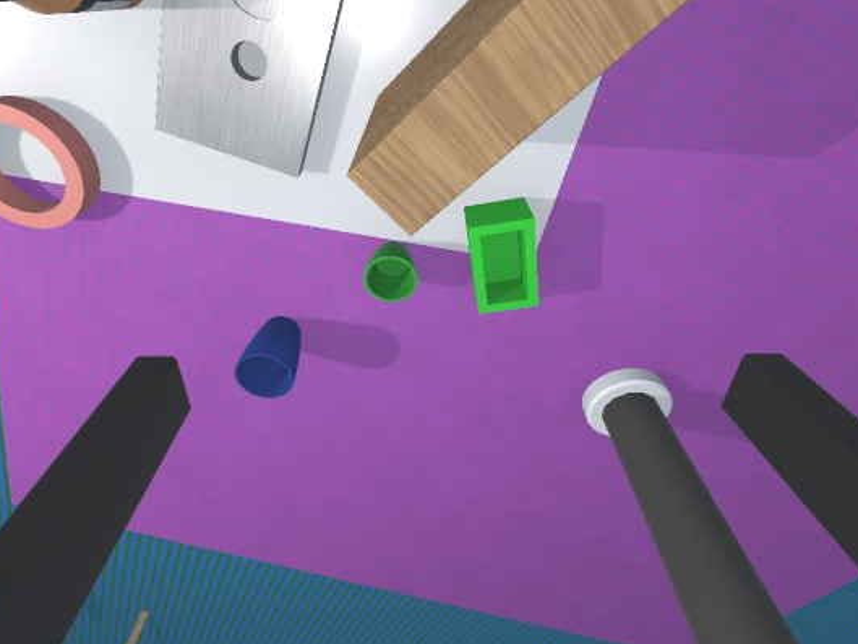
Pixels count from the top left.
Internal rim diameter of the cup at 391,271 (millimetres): 41 millimetres
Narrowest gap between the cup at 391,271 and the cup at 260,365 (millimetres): 98 millimetres
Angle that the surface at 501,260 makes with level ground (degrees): 0°
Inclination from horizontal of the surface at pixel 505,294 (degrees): 89°
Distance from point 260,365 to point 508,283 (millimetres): 258 millimetres
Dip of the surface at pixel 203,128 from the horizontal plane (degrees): 0°
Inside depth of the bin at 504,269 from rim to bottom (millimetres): 35 millimetres
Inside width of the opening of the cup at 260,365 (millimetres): 52 millimetres
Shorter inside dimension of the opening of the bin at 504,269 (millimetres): 35 millimetres
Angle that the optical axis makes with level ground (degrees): 53°
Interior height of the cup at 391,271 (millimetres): 32 millimetres
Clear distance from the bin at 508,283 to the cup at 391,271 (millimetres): 47 millimetres
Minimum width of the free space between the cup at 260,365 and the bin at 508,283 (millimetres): 178 millimetres
